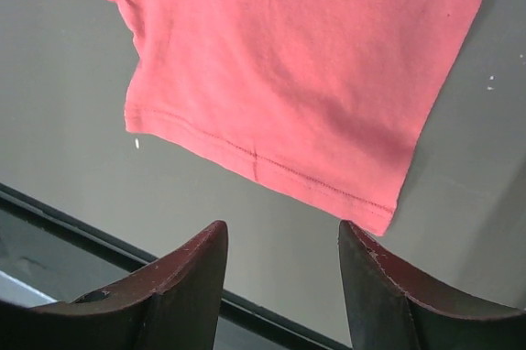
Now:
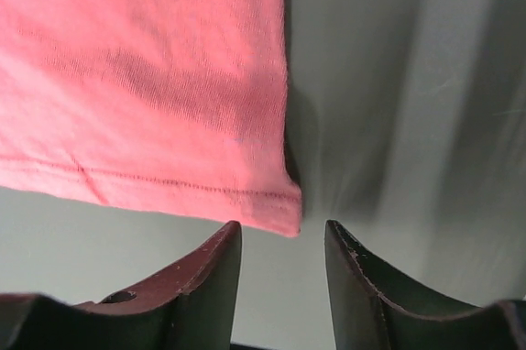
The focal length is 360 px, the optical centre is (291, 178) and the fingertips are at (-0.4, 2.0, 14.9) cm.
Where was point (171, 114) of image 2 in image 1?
[346, 140]
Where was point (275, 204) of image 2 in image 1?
[375, 211]
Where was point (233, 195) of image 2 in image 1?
[350, 199]
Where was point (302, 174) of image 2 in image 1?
[402, 198]
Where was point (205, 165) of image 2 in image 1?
[342, 174]
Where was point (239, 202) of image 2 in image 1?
[352, 204]
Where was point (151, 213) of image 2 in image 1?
[285, 196]
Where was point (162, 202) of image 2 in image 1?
[297, 190]
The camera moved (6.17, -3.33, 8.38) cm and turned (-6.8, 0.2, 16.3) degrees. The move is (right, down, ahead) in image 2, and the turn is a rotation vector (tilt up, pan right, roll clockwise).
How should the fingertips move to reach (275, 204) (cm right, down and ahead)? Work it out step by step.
In image 1: (375, 211)
Lens distortion: small
With the camera's turn undone = (375, 211) rotated by (6.8, -0.2, -16.3) degrees = (374, 144)
Disparity in x = 374 - 275 = 99 px
Pixels from centre = 374 - 291 = 83 px
Depth = (focal length · move right - pixels from centre · move ahead) / disparity = (360 · 6.17 - 83 · 8.38) / 99 = (2221.2 - 695.54) / 99 = 1525.66 / 99 = 15.4 cm
Right of the camera = (x - centre x) · depth / focal length = (275 - 291) · 15.4 / 360 = -0.7 cm
Down from the camera = (y - centre y) · depth / focal length = (204 - 178) · 15.4 / 360 = 1.1 cm
From the fingertips = (right, down, depth) - fingertips = (-0.7, 1.1, 15.4) - (-0.4, 2.0, 14.9) = (-0.3, -0.9, 0.5) cm
Between the fingers? maybe
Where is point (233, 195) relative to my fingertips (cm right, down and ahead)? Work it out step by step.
In image 1: (350, 199)
Lens distortion: small
With the camera's turn undone = (350, 199) rotated by (6.8, -0.2, -16.3) degrees = (346, 140)
Disparity in x = 346 - 233 = 113 px
Pixels from centre = 346 - 291 = 55 px
Depth = (focal length · move right - pixels from centre · move ahead) / disparity = (360 · 6.17 - 55 · 8.38) / 113 = (2221.2 - 460.9) / 113 = 1760.3 / 113 = 15.6 cm
Right of the camera = (x - centre x) · depth / focal length = (233 - 291) · 15.6 / 360 = -2.5 cm
Down from the camera = (y - centre y) · depth / focal length = (195 - 178) · 15.6 / 360 = 0.7 cm
From the fingertips = (right, down, depth) - fingertips = (-2.5, 0.7, 15.6) - (-0.4, 2.0, 14.9) = (-2.1, -1.3, 0.7) cm
Between the fingers? maybe
